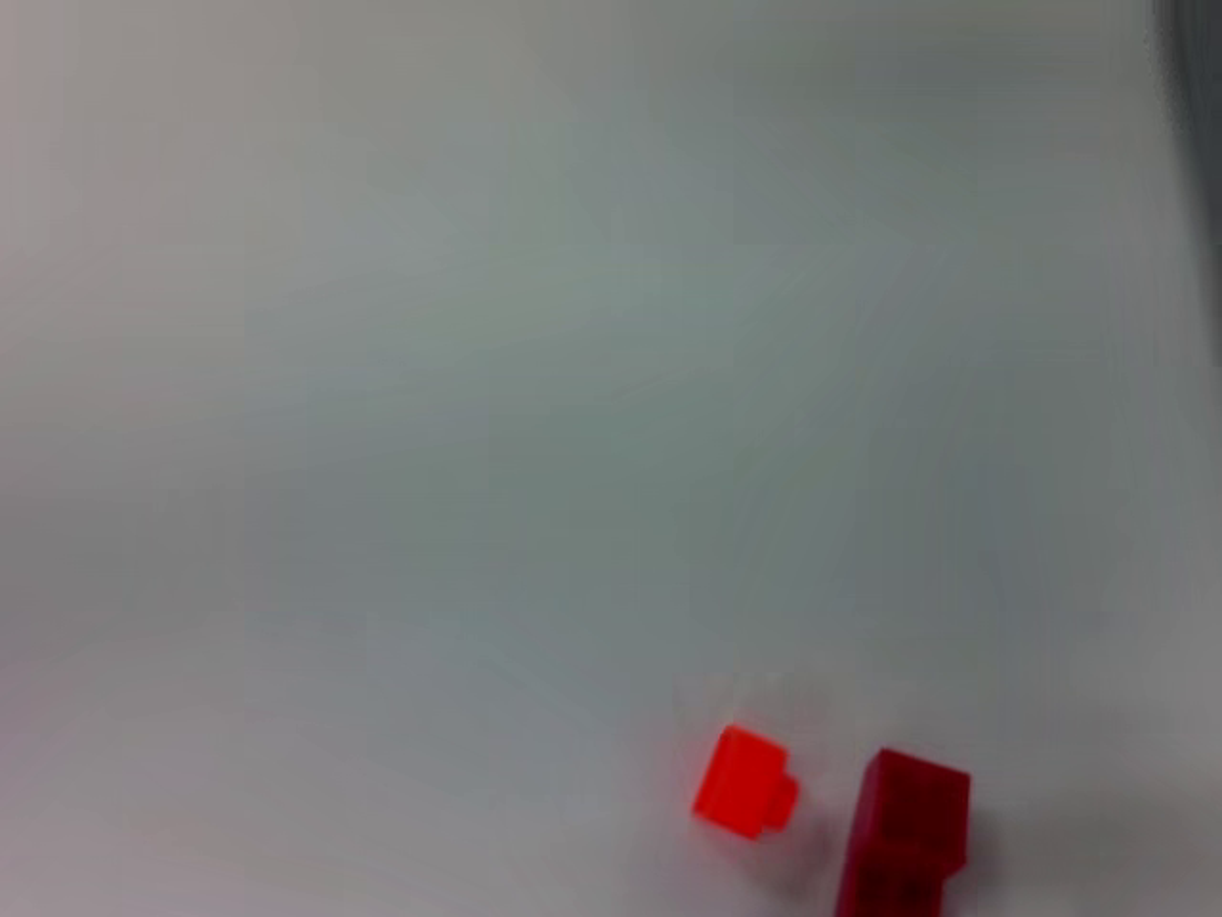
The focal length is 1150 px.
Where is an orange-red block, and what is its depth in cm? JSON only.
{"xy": [741, 784], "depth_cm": 19.9}
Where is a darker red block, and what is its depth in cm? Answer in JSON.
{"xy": [905, 835], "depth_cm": 19.8}
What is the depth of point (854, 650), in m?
0.21
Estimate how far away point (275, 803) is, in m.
0.20
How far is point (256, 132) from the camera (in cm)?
23.4
